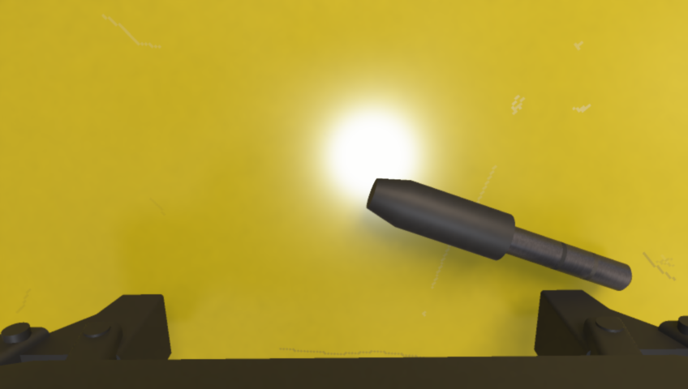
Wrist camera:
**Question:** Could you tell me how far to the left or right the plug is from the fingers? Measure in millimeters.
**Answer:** right by 28 millimeters

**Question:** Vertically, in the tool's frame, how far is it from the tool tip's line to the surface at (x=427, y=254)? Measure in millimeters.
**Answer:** up by 14 millimeters

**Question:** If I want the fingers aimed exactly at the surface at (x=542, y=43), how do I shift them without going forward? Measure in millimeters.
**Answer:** right by 39 millimeters / up by 60 millimeters

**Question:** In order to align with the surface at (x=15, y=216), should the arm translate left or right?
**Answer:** left

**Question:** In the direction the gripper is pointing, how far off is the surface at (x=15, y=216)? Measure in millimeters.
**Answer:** 8 millimeters

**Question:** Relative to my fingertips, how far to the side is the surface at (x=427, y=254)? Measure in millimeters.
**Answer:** right by 18 millimeters

